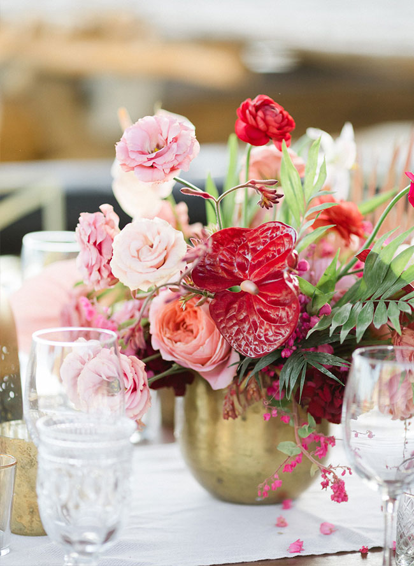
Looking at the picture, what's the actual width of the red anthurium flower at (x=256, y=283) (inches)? 4.6 in
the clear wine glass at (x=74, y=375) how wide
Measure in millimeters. 85 mm
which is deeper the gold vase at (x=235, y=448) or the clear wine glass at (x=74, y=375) the gold vase
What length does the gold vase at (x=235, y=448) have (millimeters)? 148 mm
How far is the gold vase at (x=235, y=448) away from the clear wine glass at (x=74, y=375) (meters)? 0.249 m
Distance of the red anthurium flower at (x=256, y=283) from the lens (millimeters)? 1004 mm
